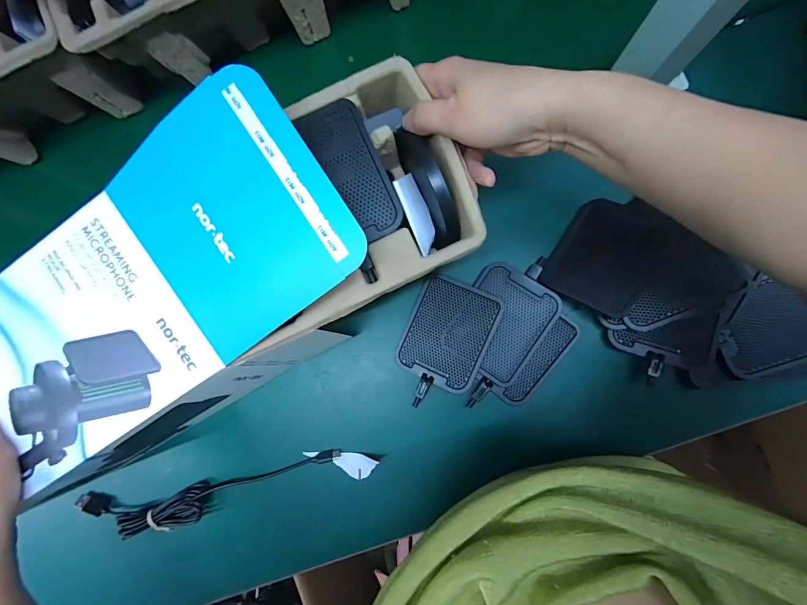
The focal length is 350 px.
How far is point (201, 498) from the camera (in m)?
0.33
